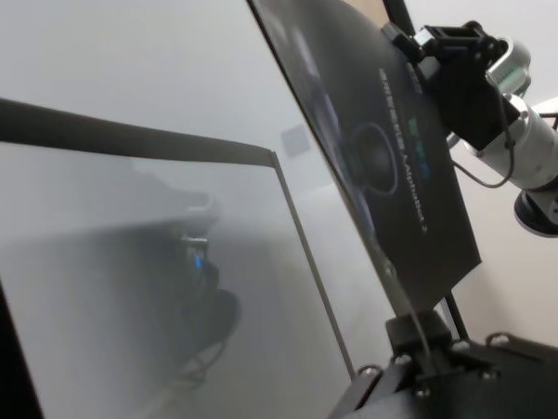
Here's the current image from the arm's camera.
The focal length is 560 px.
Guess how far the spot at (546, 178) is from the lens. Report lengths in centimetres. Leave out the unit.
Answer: 62.0
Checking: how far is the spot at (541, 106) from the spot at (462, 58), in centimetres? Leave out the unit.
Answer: 117.0
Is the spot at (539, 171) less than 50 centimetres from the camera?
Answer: No.
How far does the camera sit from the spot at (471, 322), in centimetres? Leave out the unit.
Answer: 152.7
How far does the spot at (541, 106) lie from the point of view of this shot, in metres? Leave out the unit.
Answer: 1.535
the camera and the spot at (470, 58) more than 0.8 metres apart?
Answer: No.
